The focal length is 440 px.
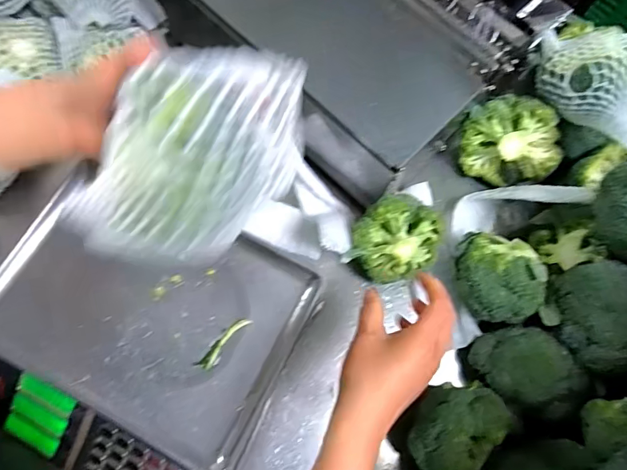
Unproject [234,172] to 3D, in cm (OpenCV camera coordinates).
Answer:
(-4.8, -3.8, 26.5)

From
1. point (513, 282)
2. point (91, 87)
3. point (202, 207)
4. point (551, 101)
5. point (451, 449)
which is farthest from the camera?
point (551, 101)

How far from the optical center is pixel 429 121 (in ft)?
1.674

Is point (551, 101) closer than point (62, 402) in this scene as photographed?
No

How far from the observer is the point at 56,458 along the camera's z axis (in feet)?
1.666

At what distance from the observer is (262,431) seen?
55.3 cm

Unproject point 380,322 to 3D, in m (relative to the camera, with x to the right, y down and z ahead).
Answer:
(0.056, 0.074, 0.374)

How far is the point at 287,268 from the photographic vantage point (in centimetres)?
51.4

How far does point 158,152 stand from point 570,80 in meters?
0.514

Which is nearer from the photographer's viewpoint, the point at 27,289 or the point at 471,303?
the point at 27,289

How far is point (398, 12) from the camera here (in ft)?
1.824

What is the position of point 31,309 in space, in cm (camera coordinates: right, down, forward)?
(-31.0, 8.2, 47.4)

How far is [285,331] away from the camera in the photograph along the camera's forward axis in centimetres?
49.1

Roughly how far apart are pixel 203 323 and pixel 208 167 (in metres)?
0.282

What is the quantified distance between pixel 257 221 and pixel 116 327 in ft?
0.749

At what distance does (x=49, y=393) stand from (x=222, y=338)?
20.5 cm

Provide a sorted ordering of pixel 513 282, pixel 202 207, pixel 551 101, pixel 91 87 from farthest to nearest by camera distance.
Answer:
pixel 551 101
pixel 513 282
pixel 91 87
pixel 202 207

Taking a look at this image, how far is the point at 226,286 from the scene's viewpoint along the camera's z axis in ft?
1.657

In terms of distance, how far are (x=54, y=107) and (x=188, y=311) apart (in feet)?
0.838

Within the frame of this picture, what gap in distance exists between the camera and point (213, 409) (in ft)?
1.522

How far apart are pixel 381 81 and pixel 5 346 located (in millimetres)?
519

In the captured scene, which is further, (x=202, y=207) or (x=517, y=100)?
(x=517, y=100)

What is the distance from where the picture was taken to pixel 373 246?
1.862ft
